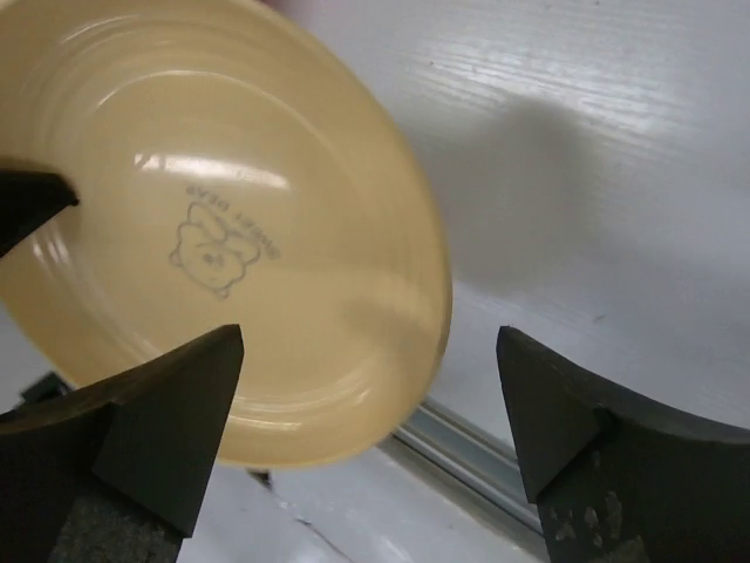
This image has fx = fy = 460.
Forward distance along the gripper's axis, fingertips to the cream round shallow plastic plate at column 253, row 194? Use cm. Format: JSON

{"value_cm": 5.4}

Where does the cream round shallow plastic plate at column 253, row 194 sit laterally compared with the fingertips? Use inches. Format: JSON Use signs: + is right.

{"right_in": -1.7}

